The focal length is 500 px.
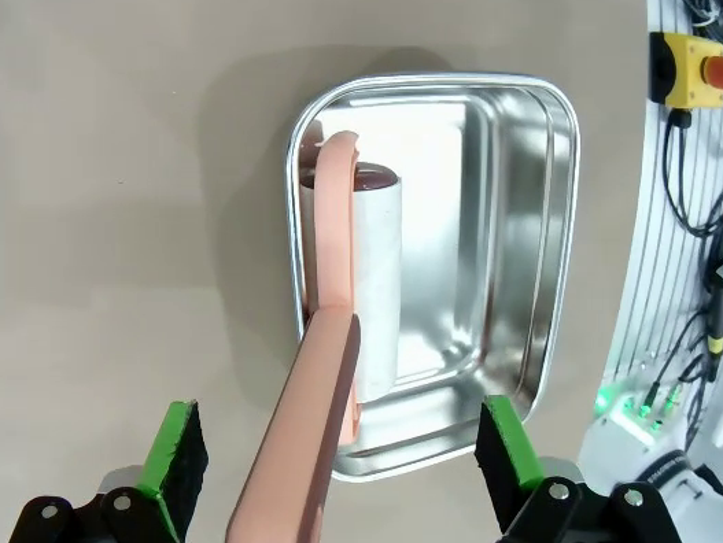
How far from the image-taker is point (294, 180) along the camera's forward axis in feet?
0.54

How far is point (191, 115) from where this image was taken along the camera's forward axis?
0.638 ft

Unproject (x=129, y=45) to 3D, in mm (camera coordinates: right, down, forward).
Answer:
(-93, -93, 174)

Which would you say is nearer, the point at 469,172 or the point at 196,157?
the point at 196,157

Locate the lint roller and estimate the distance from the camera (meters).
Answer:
(369, 268), 0.194 meters

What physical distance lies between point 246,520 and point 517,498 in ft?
0.20

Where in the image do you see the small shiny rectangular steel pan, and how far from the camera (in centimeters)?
(541,211), 22.7 centimeters

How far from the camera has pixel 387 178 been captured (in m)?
0.19

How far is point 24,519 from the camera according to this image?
0.08 metres

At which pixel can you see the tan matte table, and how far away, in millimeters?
(62,211), 189 millimeters

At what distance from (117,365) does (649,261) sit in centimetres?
58.1

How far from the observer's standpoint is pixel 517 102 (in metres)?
0.21

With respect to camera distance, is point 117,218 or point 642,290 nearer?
point 117,218

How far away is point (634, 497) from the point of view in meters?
0.09

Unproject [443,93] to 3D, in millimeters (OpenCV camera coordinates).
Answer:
(39, -83, 223)

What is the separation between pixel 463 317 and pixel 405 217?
0.242 ft

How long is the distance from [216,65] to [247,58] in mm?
14

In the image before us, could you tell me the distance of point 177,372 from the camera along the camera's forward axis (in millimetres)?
237

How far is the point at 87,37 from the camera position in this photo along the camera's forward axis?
0.545 ft

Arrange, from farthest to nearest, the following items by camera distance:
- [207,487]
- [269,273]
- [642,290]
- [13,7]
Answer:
[642,290] > [207,487] > [269,273] > [13,7]
